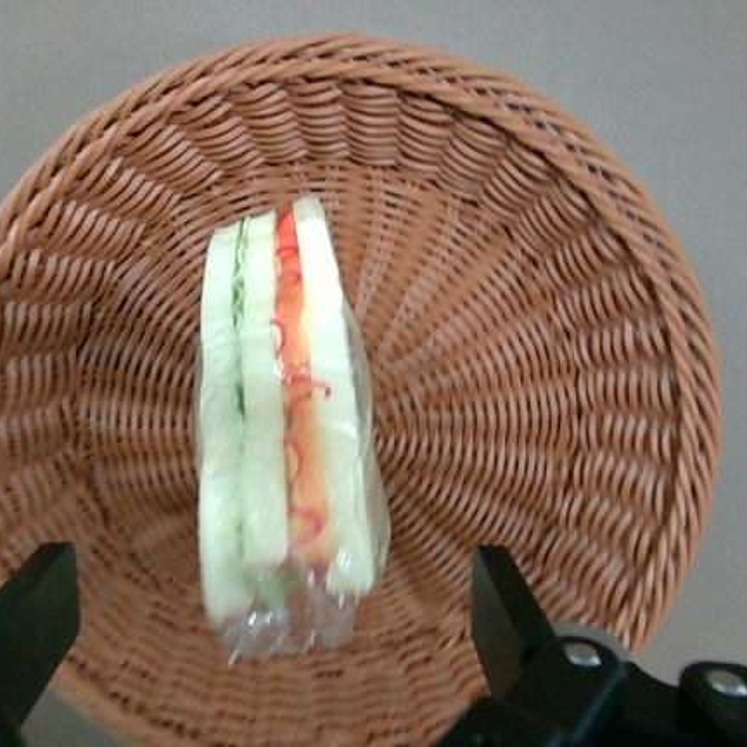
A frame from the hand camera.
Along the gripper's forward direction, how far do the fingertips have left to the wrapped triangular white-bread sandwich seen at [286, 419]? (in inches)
About 1.6in
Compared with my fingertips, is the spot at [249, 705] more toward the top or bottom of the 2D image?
Bottom
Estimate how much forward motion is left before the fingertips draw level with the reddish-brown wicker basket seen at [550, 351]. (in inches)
About 5.1in
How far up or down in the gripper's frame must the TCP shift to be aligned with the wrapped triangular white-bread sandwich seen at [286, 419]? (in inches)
Up by 0.9in
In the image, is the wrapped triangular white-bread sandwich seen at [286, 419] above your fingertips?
Yes
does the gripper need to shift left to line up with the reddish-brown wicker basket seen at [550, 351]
No
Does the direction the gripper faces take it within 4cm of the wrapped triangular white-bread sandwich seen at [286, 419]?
Yes
